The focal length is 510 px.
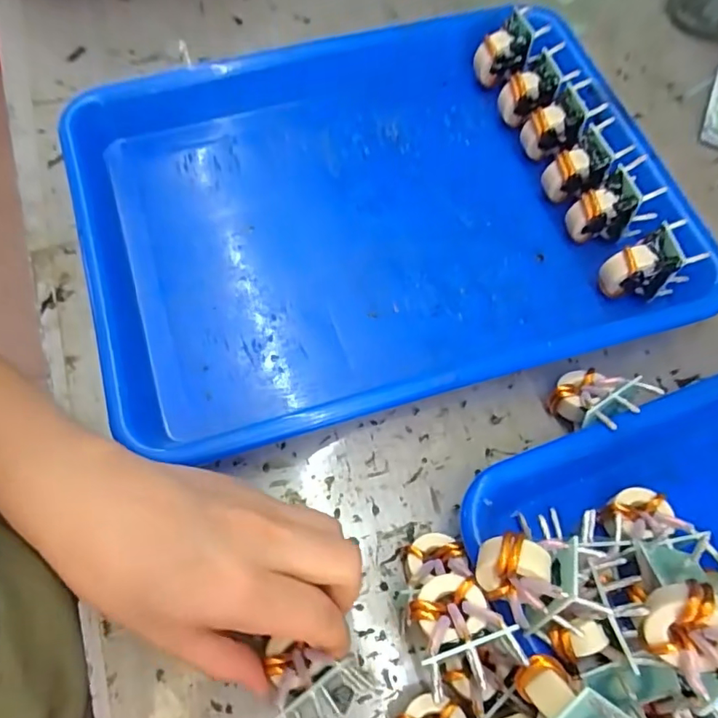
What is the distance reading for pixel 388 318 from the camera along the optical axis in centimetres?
29.8

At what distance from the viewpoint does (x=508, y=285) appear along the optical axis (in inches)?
12.30

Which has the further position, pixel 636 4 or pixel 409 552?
pixel 636 4

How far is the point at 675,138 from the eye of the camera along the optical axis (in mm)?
377

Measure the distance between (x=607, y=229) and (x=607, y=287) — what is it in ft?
0.128

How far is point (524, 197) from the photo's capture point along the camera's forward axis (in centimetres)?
34.0

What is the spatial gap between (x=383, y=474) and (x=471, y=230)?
0.533 ft

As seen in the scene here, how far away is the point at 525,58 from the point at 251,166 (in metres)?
0.185

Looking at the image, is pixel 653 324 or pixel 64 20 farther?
pixel 64 20

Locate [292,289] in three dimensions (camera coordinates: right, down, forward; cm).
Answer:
(-4.0, -3.9, 30.3)

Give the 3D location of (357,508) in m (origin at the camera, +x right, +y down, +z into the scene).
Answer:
(-0.001, 0.077, 0.252)

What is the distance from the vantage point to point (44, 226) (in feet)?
1.046

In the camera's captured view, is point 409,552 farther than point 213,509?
Yes

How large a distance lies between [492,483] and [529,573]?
0.169 ft

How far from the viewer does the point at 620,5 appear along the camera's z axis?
16.89 inches

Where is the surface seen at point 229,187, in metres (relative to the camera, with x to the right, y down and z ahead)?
(-0.085, -0.109, 0.339)

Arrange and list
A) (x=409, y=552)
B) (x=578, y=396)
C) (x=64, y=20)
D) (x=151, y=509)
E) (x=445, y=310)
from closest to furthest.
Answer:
(x=151, y=509)
(x=409, y=552)
(x=578, y=396)
(x=445, y=310)
(x=64, y=20)

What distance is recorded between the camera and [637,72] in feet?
1.314

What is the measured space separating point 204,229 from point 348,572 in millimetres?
229

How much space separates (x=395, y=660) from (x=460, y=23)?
38.6 cm

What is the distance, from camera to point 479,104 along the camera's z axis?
0.378 m

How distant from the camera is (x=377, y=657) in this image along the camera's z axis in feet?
0.728

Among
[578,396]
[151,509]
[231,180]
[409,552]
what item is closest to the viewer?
[151,509]
